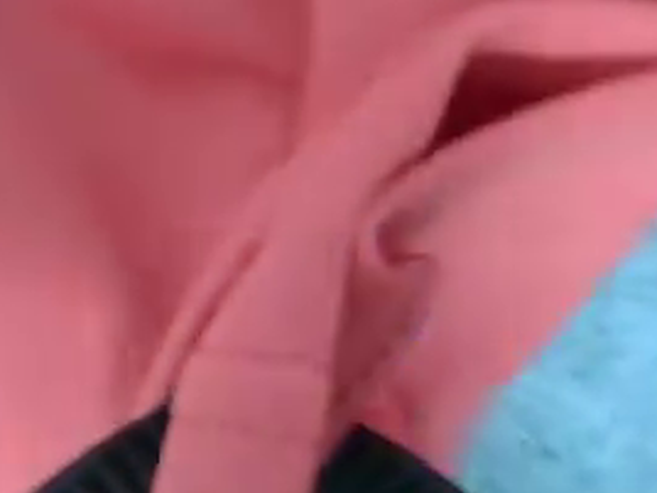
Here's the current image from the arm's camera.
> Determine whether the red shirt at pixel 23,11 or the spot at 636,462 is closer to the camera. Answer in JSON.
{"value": "red shirt at pixel 23,11"}
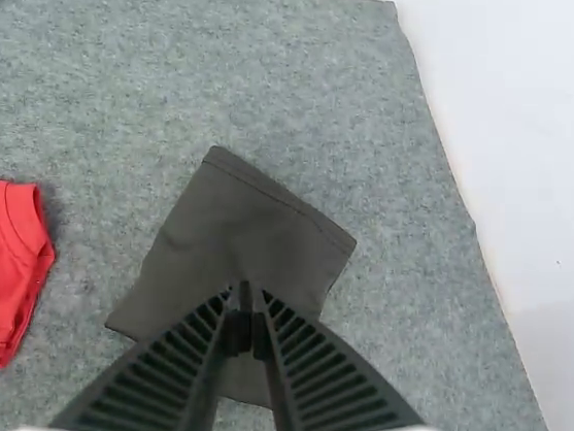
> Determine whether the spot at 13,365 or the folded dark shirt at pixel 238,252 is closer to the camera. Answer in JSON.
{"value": "spot at 13,365"}
